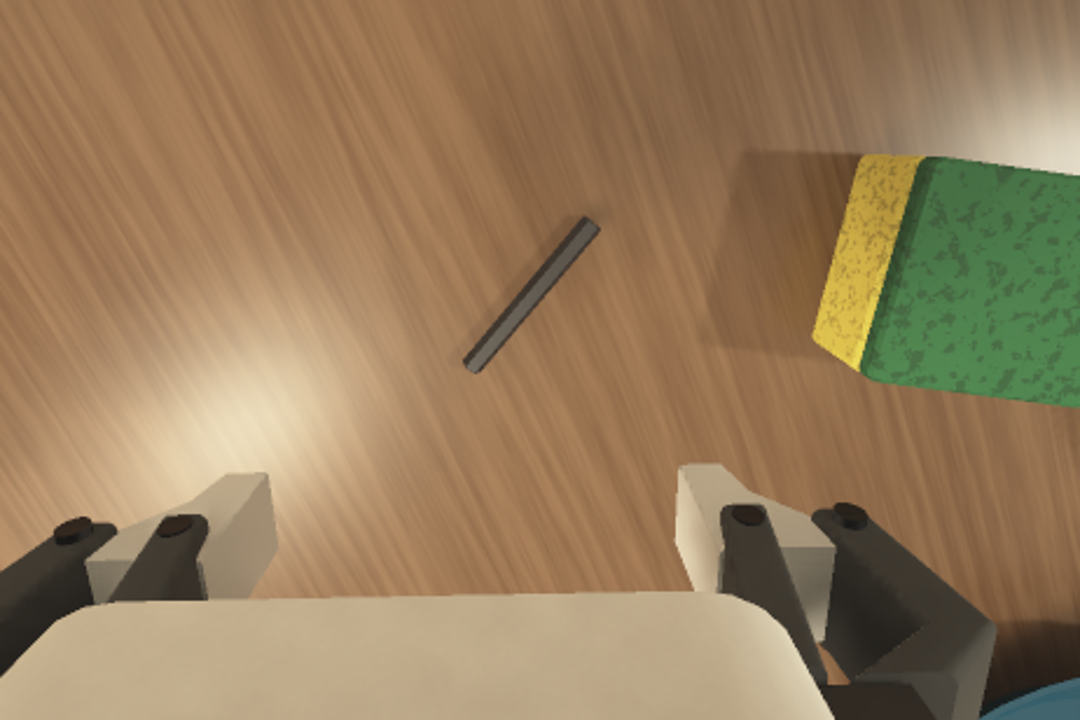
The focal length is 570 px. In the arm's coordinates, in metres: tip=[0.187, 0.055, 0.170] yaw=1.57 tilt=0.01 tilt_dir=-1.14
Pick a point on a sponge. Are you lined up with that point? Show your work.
Sponge: pixel (1041, 284)
Going straight down, the gripper lands at: (497, 355)
Error right in the picture: about 0.138 m
Error up in the picture: about 0.029 m
Picture right, in the arm's axes = (cos(yaw), sin(yaw)) = (cos(1.57), sin(1.57)) = (0.001, 1.000)
Picture up, in the arm's axes = (-sin(yaw), cos(yaw)) = (-1.000, 0.001)
Move = error right * picture right + error up * picture up = 0.138 * (0.001, 1.000) + 0.029 * (-1.000, 0.001) = (-0.029, 0.138) m
Goal = tip + move = (0.187, 0.055) + (-0.029, 0.138) = (0.158, 0.193) m
Distance to move = sqrt((-0.029)^2 + 0.138^2) = 0.141 m
Lined up (within 0.02 m)? 0.141 >= 0.02, so no
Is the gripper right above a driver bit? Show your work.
Driver bit: pixel (531, 295)
Going straight down, the gripper lands at: (497, 355)
Error right in the picture: about 0.011 m
Error up in the picture: about 0.021 m
Picture right, in the arm's axes = (cos(yaw), sin(yaw)) = (cos(1.57), sin(1.57)) = (0.001, 1.000)
Picture up, in the arm's axes = (-sin(yaw), cos(yaw)) = (-1.000, 0.001)
Move = error right * picture right + error up * picture up = 0.011 * (0.001, 1.000) + 0.021 * (-1.000, 0.001) = (-0.021, 0.011) m
Goal = tip + move = (0.187, 0.055) + (-0.021, 0.011) = (0.166, 0.066) m
Distance to move = sqrt((-0.021)^2 + 0.011^2) = 0.024 m
Lined up (within 0.02 m)? 0.024 >= 0.02, so no
